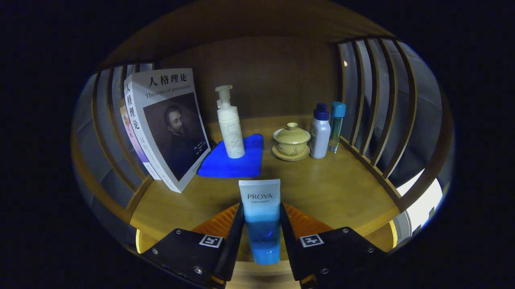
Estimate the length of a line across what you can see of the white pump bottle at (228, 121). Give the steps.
True span ≈ 4.2 cm
Opposite edges: (219, 123), (239, 120)
Span in the image = √((239 - 219)² + (123 - 120)²) = 20 px
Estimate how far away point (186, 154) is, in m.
0.25
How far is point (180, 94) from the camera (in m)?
0.21
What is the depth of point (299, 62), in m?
0.27
